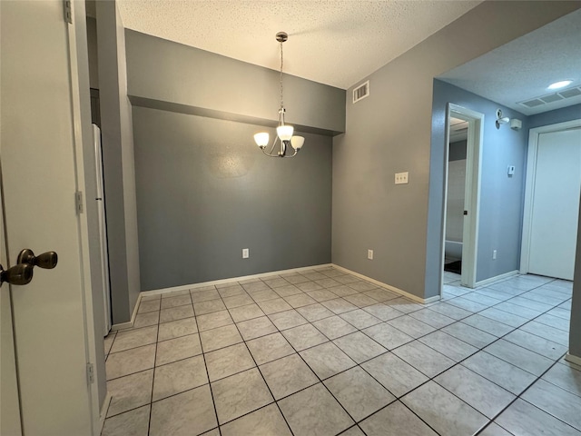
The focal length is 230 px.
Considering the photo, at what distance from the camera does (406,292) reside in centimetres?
273

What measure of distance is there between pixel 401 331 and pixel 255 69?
3.39 m

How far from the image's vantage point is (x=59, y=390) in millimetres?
791

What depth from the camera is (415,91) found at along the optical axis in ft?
8.31

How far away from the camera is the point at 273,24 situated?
7.21 feet

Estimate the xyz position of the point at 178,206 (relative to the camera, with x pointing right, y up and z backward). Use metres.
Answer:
(-1.44, 0.15, -2.89)

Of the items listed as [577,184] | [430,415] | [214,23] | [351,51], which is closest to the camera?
[430,415]

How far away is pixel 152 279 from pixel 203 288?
0.62 m

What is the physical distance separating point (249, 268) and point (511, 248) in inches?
160

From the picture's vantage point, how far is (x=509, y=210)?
3.39 metres

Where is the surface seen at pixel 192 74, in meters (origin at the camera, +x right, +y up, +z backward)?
(-1.13, 1.66, -2.59)

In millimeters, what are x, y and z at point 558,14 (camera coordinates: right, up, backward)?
(1885, 1432, -1583)

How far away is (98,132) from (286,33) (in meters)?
2.00

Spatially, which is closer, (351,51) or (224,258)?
(351,51)

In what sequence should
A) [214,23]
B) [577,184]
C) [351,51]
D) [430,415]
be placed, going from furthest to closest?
[577,184] → [351,51] → [214,23] → [430,415]

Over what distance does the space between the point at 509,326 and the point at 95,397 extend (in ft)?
10.3

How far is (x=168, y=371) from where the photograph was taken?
1544 millimetres

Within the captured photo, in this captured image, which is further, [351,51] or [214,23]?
[351,51]

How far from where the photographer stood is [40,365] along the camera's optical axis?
0.71 metres

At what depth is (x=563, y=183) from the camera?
3223 mm

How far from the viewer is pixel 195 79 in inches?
103

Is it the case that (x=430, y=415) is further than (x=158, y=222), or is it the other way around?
(x=158, y=222)

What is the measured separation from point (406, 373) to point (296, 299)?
54.4 inches
